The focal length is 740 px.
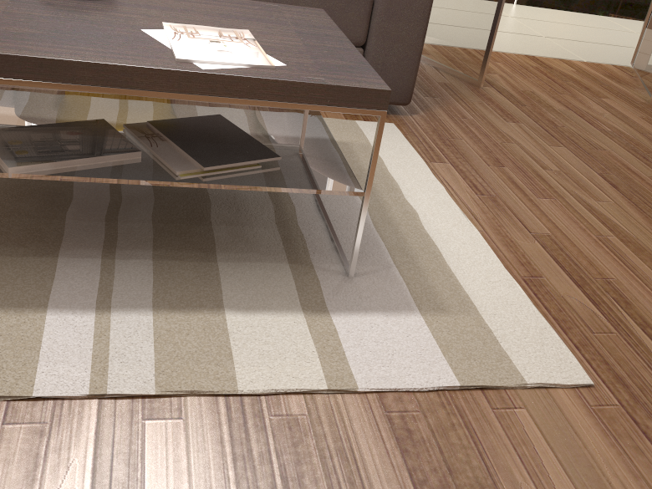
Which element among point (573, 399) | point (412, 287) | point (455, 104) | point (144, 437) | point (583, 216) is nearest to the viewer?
point (144, 437)

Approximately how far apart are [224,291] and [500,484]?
32.8 inches

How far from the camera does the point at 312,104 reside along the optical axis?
1.80 metres

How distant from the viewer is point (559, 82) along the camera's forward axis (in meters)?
4.49

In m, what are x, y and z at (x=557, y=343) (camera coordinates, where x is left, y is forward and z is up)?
(-0.62, 1.96, -0.26)

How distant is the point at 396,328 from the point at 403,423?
1.12ft

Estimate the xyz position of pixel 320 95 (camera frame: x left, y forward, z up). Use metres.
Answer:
(0.01, 1.79, 0.36)

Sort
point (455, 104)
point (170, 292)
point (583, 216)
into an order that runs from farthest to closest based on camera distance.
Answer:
point (455, 104) > point (583, 216) > point (170, 292)

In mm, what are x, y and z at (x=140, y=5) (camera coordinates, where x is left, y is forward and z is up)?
(543, 2172, 702)

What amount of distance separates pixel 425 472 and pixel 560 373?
534 mm

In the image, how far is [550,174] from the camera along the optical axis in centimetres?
308

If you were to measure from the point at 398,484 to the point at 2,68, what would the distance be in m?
1.21

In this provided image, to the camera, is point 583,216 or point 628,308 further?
point 583,216

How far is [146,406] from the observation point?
1.54m

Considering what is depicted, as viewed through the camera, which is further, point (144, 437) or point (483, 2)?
point (483, 2)

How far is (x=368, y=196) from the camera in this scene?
6.45 ft

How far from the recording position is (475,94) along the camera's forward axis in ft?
13.0

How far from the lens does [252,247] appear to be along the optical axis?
2153mm

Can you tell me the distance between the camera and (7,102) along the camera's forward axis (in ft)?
6.98

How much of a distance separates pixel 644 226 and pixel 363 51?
4.50ft

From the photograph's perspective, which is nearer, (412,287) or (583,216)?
(412,287)

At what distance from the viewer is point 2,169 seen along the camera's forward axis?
69.4 inches

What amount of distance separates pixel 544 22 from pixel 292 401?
5453 mm
